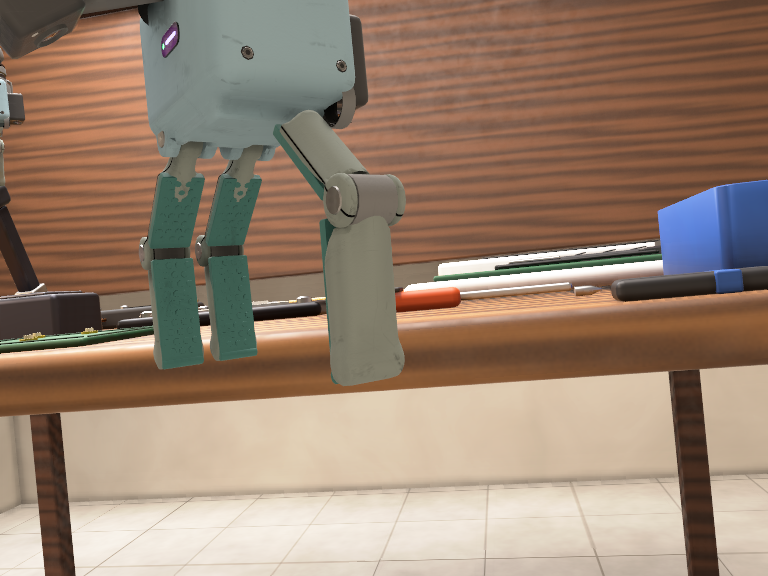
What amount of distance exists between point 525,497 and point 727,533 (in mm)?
652

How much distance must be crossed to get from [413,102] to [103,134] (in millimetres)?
1119

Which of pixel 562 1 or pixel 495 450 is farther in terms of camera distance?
pixel 495 450

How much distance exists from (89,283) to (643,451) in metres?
2.093

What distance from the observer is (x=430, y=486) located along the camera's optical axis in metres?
2.480

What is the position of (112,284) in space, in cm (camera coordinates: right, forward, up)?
(-97.3, 231.5, 1.3)

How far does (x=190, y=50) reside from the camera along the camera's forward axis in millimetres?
213

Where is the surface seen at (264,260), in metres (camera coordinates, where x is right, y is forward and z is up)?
(-0.410, 2.215, 0.094)

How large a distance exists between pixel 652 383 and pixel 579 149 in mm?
910

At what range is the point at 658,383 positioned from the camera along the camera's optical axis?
2330 mm

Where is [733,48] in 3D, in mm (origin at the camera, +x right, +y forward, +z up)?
(1053, 1947, 722)

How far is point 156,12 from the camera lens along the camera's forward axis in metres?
0.238

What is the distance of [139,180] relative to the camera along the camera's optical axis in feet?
7.516

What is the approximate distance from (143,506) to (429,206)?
1664 millimetres

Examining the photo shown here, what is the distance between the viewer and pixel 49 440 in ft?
5.471

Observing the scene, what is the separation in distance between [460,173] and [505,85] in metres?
0.311

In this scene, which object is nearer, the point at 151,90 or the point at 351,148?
the point at 151,90

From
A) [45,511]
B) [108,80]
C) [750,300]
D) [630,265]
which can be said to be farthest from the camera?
[108,80]

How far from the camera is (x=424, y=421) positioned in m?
2.480

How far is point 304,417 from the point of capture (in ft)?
8.409

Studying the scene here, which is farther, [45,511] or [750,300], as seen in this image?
[45,511]

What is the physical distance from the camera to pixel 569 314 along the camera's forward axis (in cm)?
44.9

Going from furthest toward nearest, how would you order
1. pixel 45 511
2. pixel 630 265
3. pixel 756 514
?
pixel 756 514, pixel 45 511, pixel 630 265
